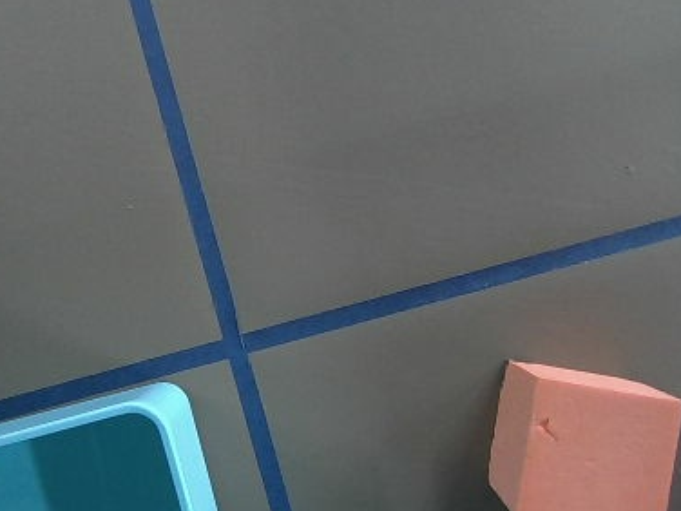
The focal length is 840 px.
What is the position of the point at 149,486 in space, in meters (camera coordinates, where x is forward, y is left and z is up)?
(0.404, 0.093, -0.112)

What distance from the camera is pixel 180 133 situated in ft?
1.327

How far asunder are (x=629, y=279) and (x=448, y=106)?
12.2 cm

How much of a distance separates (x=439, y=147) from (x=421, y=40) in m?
0.052

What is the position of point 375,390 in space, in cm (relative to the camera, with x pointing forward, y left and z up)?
(41.1, -1.7, -6.6)

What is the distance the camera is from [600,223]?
0.415 metres

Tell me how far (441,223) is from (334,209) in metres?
0.052

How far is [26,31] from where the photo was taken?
40.0cm

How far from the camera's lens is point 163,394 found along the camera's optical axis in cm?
36.5

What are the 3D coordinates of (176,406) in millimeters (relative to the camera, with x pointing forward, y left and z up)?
(362, 71, -66)

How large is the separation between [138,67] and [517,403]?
0.776ft

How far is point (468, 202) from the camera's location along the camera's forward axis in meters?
0.412

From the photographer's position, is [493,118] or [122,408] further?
[493,118]

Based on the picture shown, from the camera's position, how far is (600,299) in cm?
41.6

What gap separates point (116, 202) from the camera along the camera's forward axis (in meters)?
0.403

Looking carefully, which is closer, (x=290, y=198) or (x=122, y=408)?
(x=122, y=408)

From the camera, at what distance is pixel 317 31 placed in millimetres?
407

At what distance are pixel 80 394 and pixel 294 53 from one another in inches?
7.69

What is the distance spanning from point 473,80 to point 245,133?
113mm

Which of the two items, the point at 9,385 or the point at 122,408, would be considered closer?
the point at 122,408

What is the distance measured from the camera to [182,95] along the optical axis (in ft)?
1.326
